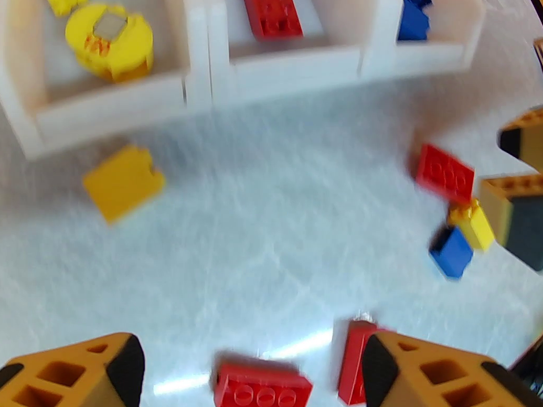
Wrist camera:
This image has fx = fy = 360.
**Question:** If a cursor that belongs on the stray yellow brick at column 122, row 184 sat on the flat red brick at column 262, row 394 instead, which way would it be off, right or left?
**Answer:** Right

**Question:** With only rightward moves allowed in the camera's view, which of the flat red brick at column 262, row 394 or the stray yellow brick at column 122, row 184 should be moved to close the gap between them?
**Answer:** The stray yellow brick

